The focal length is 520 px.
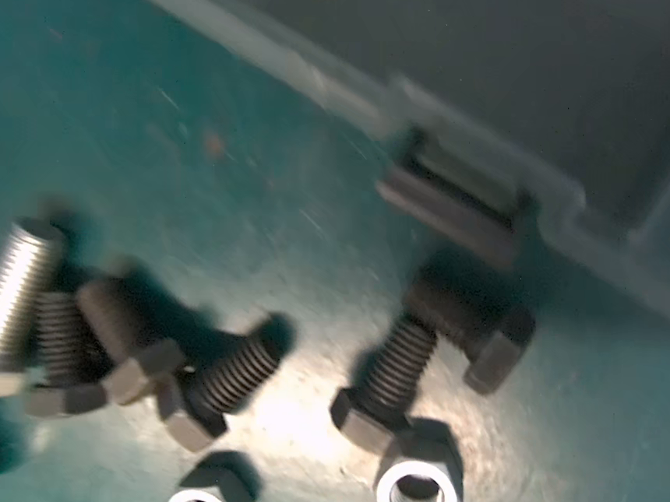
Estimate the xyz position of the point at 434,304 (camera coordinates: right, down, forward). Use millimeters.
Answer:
(26, 13, 133)

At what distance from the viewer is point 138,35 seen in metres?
0.15

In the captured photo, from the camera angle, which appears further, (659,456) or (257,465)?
(257,465)

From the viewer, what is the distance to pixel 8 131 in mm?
167

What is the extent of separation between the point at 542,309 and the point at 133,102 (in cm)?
12.5

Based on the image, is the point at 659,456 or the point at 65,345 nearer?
the point at 659,456

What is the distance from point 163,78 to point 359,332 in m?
0.08

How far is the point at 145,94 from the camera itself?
156 mm

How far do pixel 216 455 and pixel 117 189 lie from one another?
81 millimetres

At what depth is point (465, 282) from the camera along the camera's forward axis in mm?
141

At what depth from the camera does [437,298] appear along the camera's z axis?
0.13 metres

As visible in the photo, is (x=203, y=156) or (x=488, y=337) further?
(x=203, y=156)

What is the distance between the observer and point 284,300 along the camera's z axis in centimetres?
15.4

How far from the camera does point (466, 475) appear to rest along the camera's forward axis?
0.15 m

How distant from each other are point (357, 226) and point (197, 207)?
0.153ft

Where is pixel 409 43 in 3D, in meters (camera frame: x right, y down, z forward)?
(0.019, -0.048, 0.137)

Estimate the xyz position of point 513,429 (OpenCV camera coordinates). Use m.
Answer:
(0.052, 0.048, 0.143)

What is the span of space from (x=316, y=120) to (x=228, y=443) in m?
0.10

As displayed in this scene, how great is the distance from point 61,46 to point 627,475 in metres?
0.20

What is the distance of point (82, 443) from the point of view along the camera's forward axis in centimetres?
17.8

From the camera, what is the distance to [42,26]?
16.0 cm
